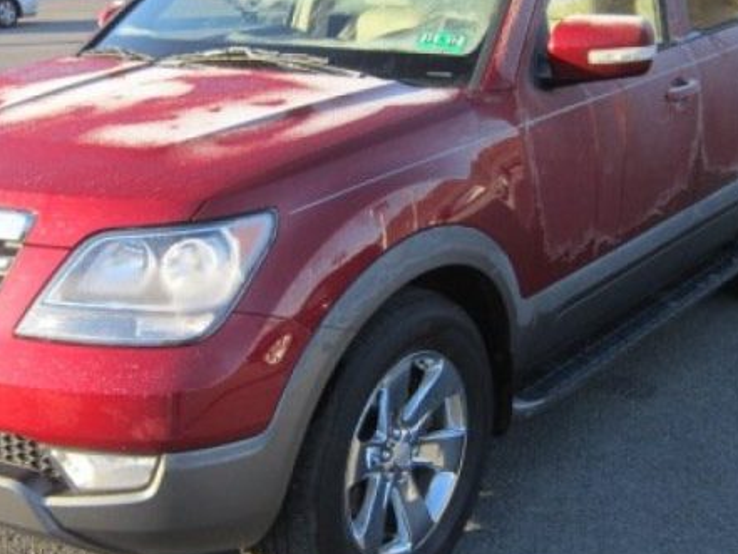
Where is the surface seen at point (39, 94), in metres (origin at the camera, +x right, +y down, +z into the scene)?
(-0.99, -0.55, 3.26)

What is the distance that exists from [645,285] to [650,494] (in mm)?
850

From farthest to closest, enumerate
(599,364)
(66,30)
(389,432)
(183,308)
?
(66,30)
(599,364)
(389,432)
(183,308)

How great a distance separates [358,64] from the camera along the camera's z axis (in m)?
3.43

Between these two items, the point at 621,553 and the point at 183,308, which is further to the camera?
the point at 621,553

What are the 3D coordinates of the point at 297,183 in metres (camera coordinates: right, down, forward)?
(-0.17, -0.22, 2.60)

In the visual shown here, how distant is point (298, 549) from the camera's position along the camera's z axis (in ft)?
8.97

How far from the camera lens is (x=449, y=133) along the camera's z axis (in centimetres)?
302

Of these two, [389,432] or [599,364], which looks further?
[599,364]

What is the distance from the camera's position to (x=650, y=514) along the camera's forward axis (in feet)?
11.5

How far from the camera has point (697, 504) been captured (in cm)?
358

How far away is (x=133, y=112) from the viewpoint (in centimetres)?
302

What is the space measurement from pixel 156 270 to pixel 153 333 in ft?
0.46

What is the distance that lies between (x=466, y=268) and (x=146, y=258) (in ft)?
3.32

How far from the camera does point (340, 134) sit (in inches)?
110

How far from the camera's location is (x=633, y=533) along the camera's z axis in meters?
3.42

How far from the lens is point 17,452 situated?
8.31 feet

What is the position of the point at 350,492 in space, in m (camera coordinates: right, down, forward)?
(-0.05, 0.56, 2.89)

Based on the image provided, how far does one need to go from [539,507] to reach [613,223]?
38.4 inches

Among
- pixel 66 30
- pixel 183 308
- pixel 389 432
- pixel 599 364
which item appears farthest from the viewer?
pixel 66 30

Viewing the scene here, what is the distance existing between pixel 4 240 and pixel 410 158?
3.45 feet

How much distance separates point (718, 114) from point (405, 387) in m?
2.19
